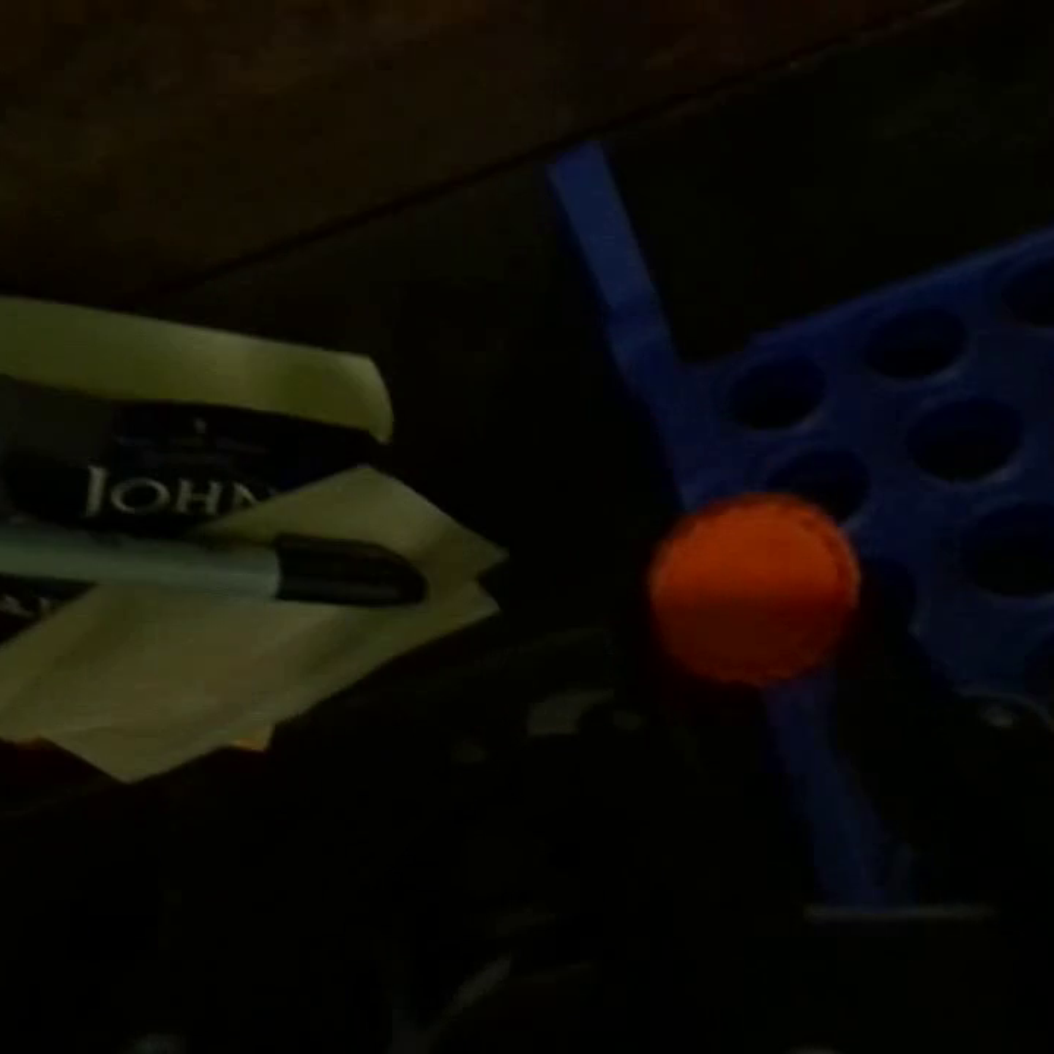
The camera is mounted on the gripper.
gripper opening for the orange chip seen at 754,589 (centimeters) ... 3.1
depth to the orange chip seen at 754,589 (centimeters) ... 15.5
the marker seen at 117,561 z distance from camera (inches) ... 11.9
